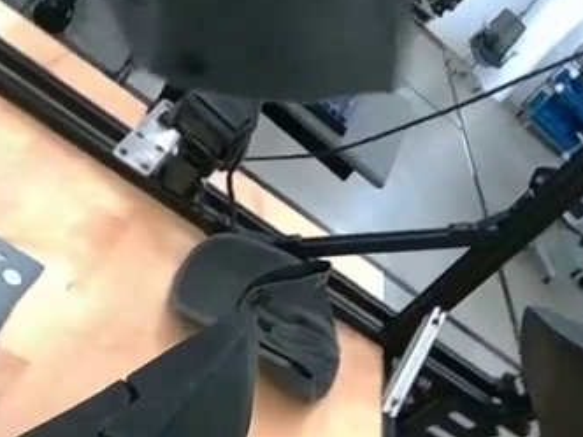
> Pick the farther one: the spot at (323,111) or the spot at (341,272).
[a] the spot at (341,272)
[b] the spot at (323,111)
[b]
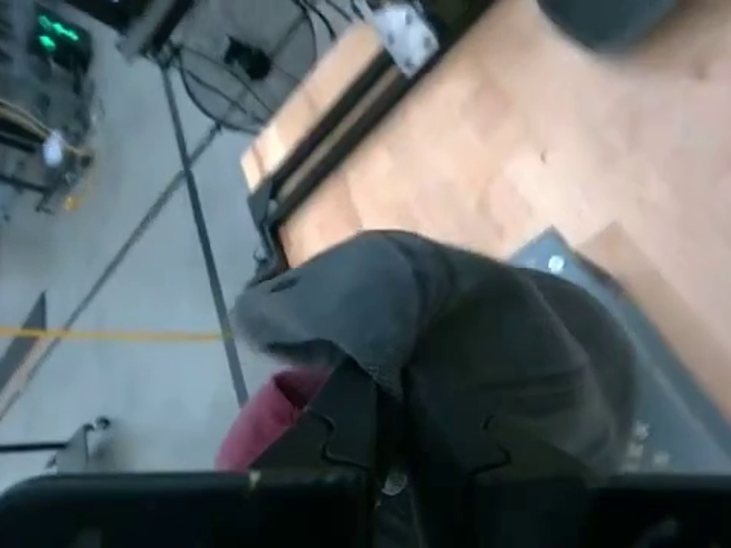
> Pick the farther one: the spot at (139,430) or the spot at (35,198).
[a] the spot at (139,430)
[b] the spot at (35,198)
[b]
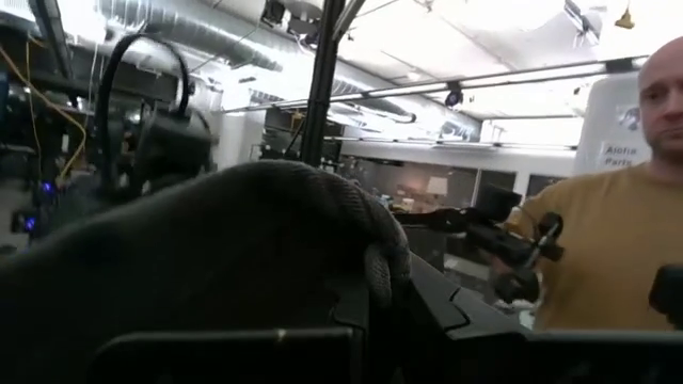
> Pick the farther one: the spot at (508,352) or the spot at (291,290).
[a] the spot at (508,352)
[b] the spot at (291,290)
[b]
